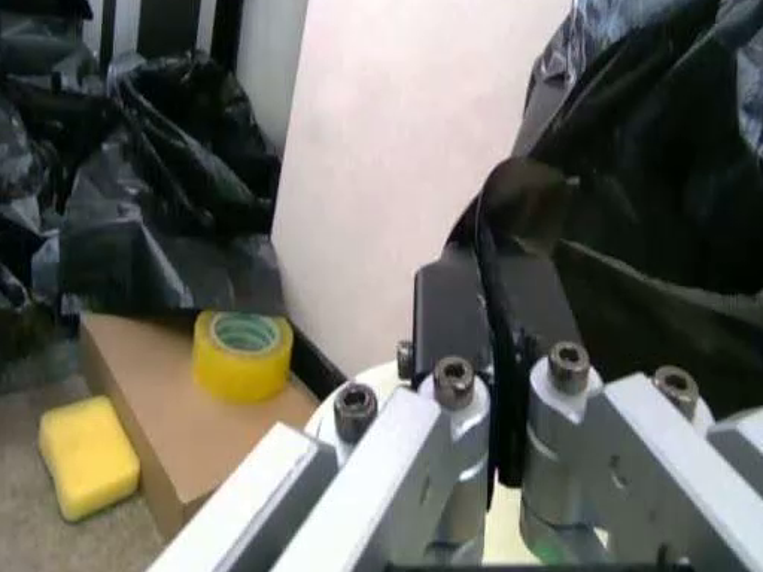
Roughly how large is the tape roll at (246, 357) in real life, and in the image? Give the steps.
Physical size ≈ 11.3 cm
Opposite edges: (194, 354), (289, 360)
Size in pixels = √((289 − 194)² + (360 − 354)²) = 95 px
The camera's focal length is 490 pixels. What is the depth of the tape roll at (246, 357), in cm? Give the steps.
Depth = focal length × physical size ÷ size in pixels = 490 × 11.3 ÷ 95 = 58.3 cm
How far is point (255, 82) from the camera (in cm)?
109.4
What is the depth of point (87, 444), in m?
0.50
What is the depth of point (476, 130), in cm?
55.4
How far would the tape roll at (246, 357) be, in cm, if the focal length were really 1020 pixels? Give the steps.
Depth = focal length × physical size ÷ size in pixels = 1020 × 11.3 ÷ 95 = 121.3 cm
